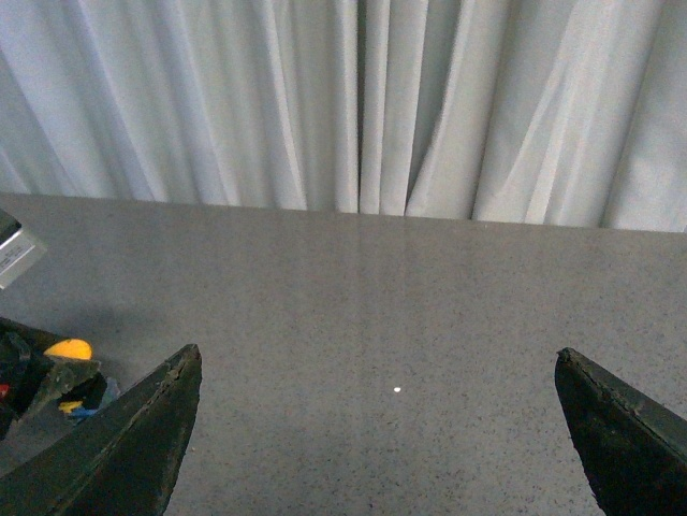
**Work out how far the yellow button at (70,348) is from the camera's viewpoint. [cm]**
Looks like 34.1 cm.

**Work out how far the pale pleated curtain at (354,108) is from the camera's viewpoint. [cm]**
Looks like 60.2 cm.

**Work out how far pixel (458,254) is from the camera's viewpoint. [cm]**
Looks like 59.6 cm.

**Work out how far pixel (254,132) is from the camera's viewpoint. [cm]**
Looks like 67.4 cm.

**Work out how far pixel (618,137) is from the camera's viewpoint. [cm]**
Looks like 57.3 cm.

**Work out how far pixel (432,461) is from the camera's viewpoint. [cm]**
Looks like 33.4 cm.

